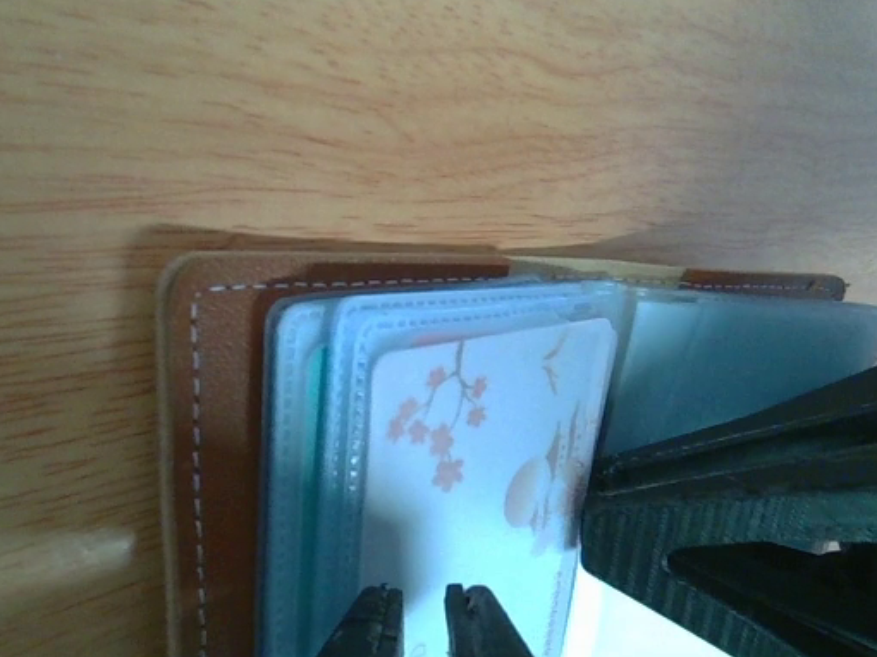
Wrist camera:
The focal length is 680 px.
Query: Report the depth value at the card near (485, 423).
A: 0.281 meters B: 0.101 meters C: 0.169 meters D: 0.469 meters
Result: B
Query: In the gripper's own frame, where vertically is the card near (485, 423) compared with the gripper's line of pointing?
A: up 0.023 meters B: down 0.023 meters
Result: A
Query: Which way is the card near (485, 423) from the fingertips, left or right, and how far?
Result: Right 0.009 meters.
